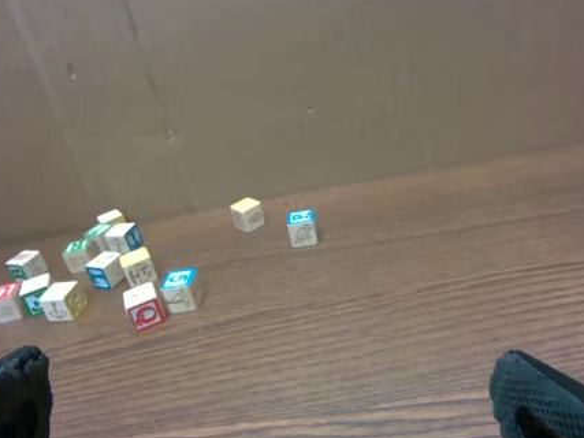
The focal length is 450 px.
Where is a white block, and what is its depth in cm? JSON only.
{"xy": [302, 218], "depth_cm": 48.2}
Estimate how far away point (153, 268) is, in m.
0.490
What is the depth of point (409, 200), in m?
0.536
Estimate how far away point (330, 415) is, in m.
0.295
